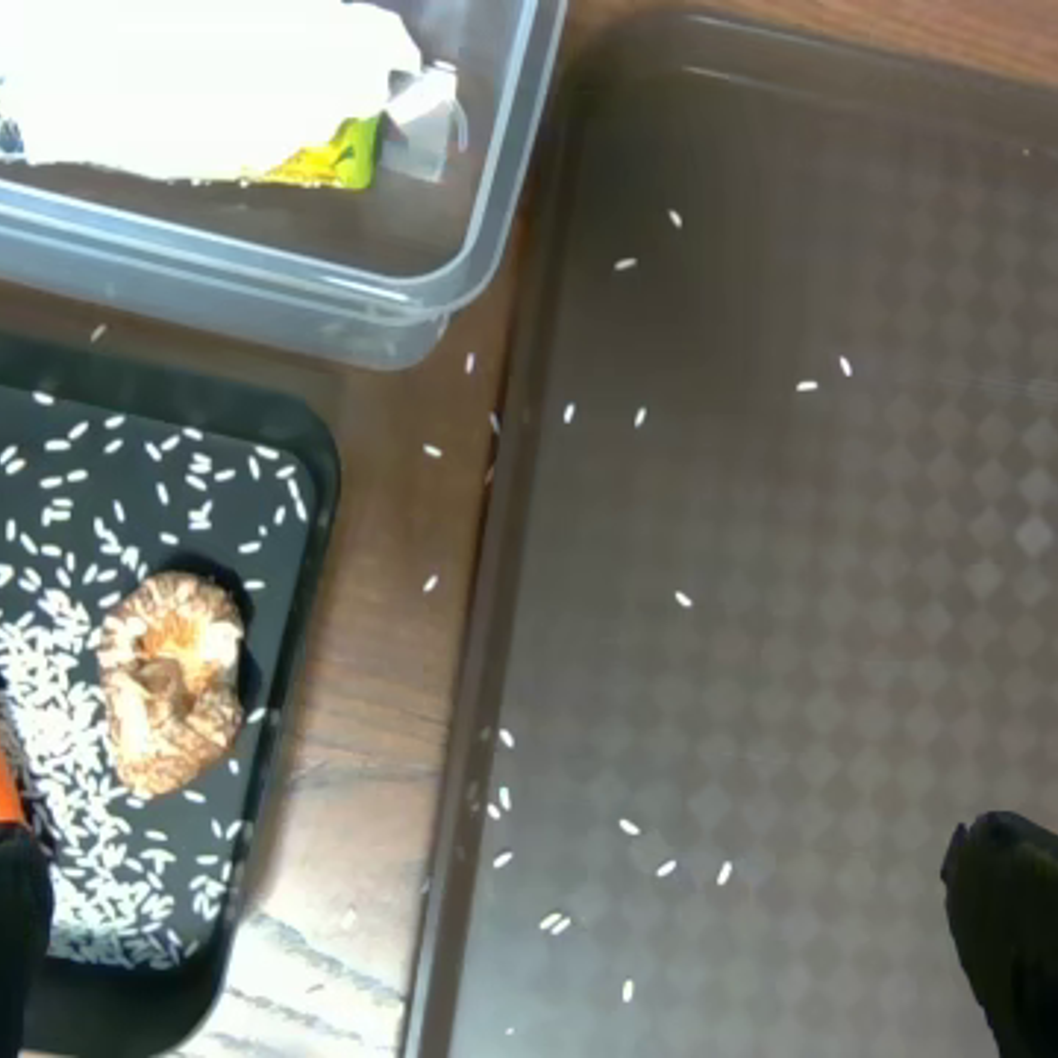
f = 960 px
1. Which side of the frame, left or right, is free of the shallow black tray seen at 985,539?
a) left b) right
a) left
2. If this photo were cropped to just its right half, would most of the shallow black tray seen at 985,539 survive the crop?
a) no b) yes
b) yes
